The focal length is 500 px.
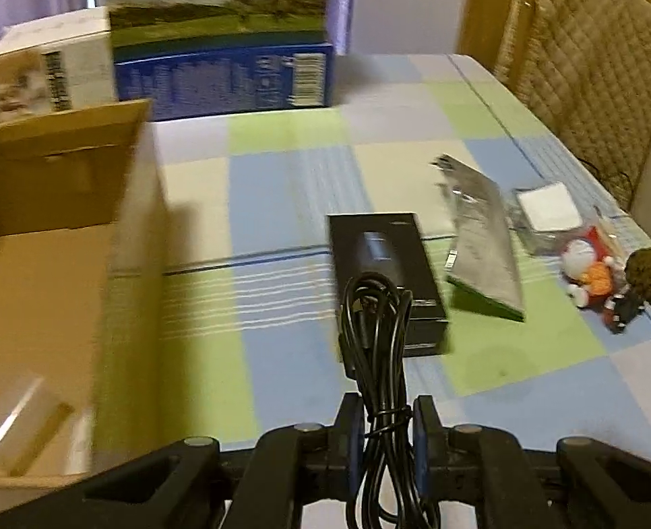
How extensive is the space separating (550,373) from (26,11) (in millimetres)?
1746

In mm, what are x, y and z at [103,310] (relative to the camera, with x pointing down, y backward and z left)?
(22, -233, 111)

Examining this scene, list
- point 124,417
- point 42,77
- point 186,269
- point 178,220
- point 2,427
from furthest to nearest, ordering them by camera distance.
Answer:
1. point 42,77
2. point 178,220
3. point 186,269
4. point 2,427
5. point 124,417

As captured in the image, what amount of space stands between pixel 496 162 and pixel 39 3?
152.5 centimetres

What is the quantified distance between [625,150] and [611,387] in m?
0.81

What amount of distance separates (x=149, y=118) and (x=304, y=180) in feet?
0.64

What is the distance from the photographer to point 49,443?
31.1 cm

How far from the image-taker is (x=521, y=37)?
2.546ft

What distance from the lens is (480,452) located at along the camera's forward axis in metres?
0.09

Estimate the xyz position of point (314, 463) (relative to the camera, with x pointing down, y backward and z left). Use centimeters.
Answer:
(3.8, -9.2, 0.3)

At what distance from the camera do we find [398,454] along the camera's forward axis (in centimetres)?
12.7

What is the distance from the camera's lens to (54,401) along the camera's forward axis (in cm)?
32.6

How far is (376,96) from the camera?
2.252ft

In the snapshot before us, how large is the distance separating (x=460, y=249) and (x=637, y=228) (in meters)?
0.28

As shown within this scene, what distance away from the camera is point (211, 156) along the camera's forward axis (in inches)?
22.34

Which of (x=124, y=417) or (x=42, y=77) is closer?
(x=124, y=417)

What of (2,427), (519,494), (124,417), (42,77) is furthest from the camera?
(42,77)

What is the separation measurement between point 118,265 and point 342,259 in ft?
0.59

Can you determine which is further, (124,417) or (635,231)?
(635,231)

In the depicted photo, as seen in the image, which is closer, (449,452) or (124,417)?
(449,452)

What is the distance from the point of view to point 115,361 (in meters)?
0.24

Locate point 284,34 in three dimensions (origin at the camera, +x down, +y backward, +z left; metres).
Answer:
(-0.283, -0.576, 0.058)

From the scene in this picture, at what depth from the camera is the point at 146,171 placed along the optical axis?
1.216 feet
